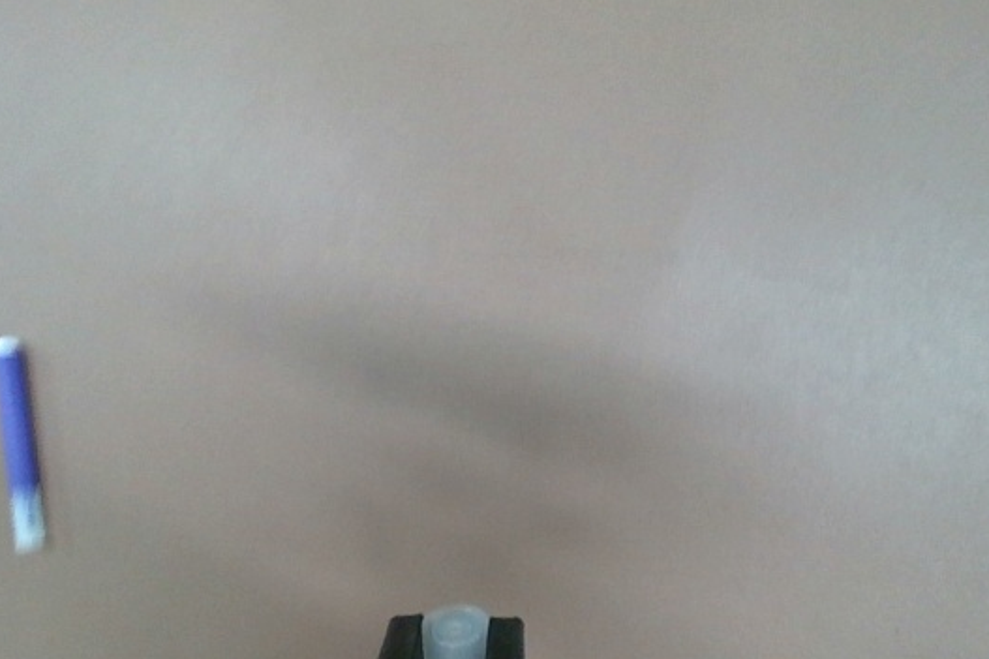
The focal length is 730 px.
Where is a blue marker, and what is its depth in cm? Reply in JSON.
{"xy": [8, 363], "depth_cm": 46.7}
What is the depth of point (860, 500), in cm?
33.4
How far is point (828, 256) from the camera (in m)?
0.333
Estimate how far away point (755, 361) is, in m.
0.344
